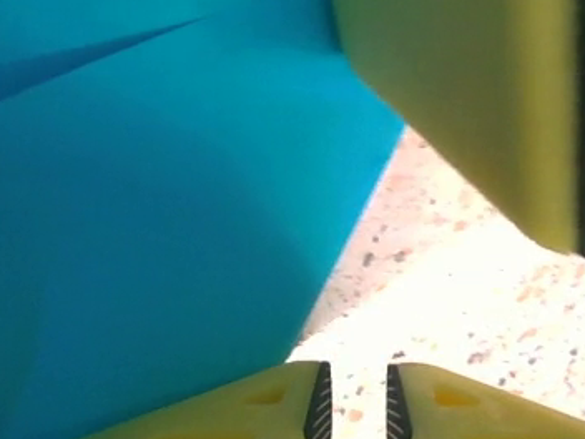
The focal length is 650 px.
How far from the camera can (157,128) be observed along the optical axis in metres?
0.076

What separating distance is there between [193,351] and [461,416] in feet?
0.118

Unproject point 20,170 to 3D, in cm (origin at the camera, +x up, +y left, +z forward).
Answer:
(0.5, 2.9, 7.1)

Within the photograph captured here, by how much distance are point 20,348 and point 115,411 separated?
0.015m

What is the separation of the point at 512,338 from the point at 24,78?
0.103 m

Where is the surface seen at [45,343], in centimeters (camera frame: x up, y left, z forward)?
(-1.4, 2.8, 8.0)

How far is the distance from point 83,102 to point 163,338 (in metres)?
0.032

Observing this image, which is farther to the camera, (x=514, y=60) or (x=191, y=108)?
(x=191, y=108)

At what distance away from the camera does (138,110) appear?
0.075m

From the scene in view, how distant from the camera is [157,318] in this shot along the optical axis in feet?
0.278

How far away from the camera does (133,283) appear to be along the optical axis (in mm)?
82

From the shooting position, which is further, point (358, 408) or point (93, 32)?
point (358, 408)

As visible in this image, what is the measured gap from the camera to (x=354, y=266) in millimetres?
102

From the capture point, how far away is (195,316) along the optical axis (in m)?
0.088

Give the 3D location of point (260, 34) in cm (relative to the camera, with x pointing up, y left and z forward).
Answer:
(2.3, 0.4, 7.8)

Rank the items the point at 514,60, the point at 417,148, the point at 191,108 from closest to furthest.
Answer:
the point at 514,60 → the point at 191,108 → the point at 417,148

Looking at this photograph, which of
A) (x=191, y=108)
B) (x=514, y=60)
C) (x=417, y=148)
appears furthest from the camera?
(x=417, y=148)

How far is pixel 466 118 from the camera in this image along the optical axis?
0.063 meters

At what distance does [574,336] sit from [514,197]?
0.094 m

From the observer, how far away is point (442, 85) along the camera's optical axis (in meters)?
0.064

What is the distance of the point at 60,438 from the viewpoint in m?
0.084

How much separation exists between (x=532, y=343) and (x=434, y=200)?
1.97 inches
